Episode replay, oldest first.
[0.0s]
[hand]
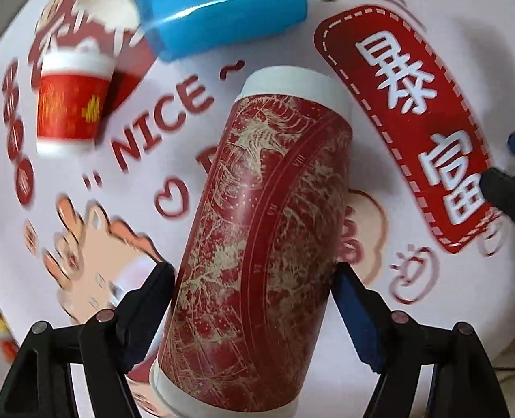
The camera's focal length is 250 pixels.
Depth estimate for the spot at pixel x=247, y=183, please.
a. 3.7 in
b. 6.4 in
a.
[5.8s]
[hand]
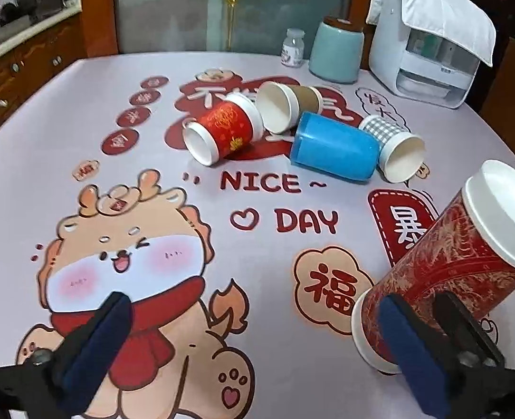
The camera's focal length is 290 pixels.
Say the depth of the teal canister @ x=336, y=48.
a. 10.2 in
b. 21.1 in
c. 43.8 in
b.
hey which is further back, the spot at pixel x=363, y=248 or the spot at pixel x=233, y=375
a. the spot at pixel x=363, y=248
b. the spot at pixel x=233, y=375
a.
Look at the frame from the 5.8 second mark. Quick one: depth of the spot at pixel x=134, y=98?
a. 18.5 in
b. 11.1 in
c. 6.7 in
a.
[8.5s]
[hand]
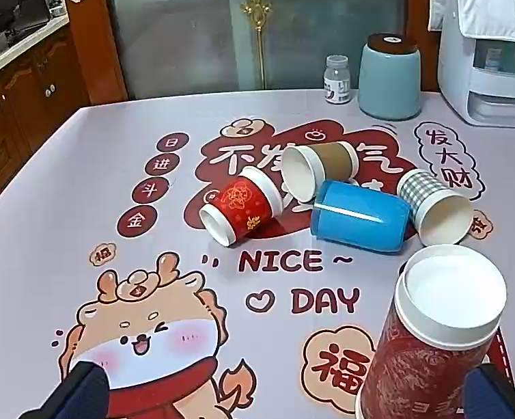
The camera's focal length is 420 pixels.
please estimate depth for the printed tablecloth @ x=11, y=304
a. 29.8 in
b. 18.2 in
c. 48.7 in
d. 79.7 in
b.
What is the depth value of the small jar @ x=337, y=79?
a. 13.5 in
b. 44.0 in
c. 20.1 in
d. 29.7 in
d.
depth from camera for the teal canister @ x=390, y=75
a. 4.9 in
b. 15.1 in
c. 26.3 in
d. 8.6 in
c.
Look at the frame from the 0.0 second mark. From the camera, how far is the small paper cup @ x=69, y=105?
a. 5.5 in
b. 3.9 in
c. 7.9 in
a.
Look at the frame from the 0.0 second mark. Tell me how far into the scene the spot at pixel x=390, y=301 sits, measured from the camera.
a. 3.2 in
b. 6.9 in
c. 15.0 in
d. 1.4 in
b.
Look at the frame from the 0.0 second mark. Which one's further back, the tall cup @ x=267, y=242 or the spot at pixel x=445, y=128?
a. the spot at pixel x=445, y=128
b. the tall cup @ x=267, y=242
a.
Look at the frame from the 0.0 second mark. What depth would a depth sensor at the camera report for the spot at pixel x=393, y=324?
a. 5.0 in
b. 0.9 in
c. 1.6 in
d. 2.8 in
d.
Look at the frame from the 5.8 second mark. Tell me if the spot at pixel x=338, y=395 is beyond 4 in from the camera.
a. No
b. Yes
b.
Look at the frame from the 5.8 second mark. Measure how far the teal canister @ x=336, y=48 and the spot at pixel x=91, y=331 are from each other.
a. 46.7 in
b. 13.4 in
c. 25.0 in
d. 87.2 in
c.
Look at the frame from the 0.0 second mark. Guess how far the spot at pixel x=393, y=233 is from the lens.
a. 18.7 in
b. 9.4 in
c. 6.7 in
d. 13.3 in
c.
